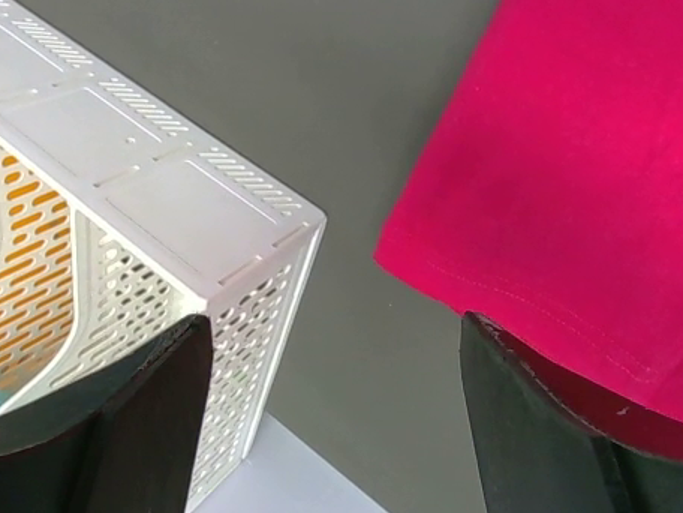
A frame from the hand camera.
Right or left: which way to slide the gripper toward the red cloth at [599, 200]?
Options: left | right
right
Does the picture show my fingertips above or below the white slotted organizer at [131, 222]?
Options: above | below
below
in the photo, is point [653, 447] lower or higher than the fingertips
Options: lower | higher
lower
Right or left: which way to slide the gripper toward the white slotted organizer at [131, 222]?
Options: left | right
left
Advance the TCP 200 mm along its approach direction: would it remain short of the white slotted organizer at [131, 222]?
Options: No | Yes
No
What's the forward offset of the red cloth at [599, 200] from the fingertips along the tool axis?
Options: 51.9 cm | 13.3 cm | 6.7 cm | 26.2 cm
6.7 cm
